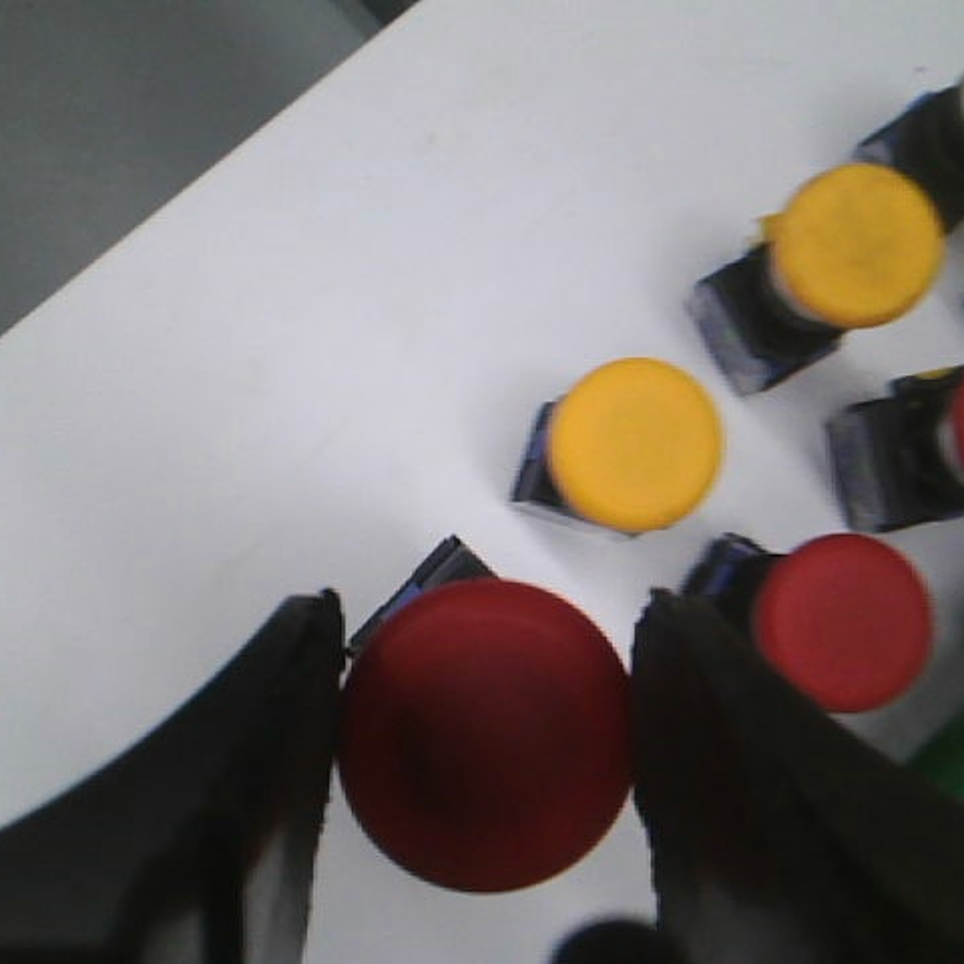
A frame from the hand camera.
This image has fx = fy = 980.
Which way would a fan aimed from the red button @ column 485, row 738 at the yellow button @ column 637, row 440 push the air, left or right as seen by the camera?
right

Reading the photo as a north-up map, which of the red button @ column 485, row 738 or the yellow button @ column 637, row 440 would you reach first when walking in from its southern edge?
the red button

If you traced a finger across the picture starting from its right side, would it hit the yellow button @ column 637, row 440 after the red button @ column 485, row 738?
no

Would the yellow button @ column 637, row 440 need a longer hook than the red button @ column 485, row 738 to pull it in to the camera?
yes

